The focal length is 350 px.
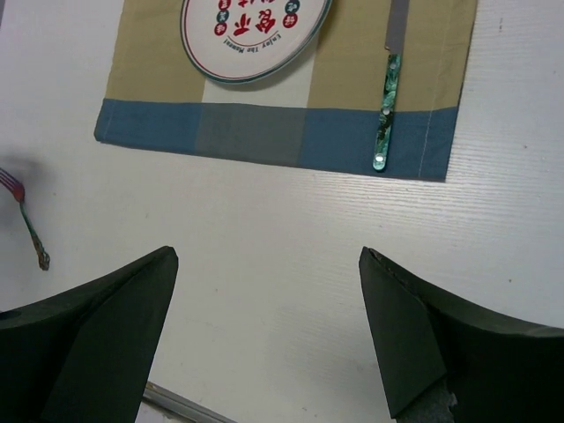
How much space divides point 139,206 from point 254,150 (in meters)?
0.18

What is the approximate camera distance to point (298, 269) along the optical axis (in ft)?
1.20

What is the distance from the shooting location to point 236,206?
40.1cm

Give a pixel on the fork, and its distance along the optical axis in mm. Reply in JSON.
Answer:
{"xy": [26, 220], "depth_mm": 564}

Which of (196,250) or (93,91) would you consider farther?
(93,91)

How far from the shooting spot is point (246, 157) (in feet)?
1.32

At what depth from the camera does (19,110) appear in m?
0.60

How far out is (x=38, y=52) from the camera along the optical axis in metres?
0.59

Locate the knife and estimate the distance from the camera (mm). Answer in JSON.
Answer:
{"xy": [386, 114], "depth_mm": 335}

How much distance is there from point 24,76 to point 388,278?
2.441 feet

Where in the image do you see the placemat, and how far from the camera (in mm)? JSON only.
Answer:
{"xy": [265, 133], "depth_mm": 393}

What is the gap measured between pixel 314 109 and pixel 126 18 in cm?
34.5

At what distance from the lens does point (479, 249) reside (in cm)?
29.7

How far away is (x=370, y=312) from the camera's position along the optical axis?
0.14m

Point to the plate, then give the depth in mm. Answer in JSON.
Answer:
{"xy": [251, 35], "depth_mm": 410}

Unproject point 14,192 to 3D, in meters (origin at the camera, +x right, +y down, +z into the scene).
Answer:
(-0.456, -0.041, 0.581)

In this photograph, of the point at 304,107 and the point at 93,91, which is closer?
the point at 304,107

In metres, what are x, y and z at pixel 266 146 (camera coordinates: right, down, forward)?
(-0.018, -0.079, 0.391)

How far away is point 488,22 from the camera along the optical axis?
0.31 meters

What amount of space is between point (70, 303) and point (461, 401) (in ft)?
0.30

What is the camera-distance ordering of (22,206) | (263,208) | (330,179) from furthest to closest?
(22,206)
(263,208)
(330,179)
